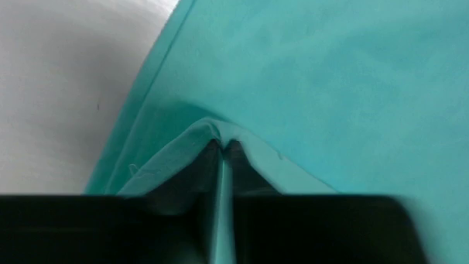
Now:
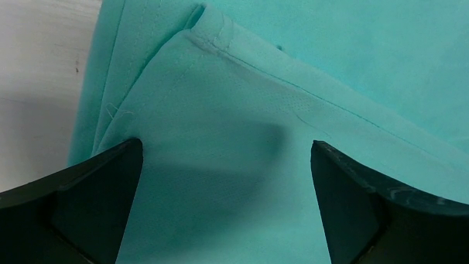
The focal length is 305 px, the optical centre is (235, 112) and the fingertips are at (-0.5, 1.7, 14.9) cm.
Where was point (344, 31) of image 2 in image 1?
[325, 109]
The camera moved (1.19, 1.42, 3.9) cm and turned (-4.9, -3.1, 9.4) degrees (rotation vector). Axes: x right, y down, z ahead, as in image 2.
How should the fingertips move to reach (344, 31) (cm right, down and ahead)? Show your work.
Same point in image 1: (325, 109)
Lens distortion: small
With the camera's turn undone = (325, 109) rotated by (4.9, 3.1, -9.4) degrees = (340, 66)
Shift in y = 66 - 31 = 35 px
Pixels from centre = 66 - 112 = -46 px
Depth = (focal length * move down - pixels from centre * move ahead) / shift = (305 * 1.42 - (-46) * 3.9) / 35 = (433.1 - (-179.4)) / 35 = 612.5 / 35 = 17.5 cm
Right of the camera = (x - centre x) * depth / focal length = (344 - 235) * 17.5 / 305 = 6.3 cm
Down from the camera = (y - centre y) * depth / focal length = (31 - 112) * 17.5 / 305 = -4.6 cm
Offset = (right, down, depth) - fingertips = (6.3, -4.6, 17.5) - (-0.5, 1.7, 14.9) = (6.8, -6.3, 2.6) cm
Between the fingers? no
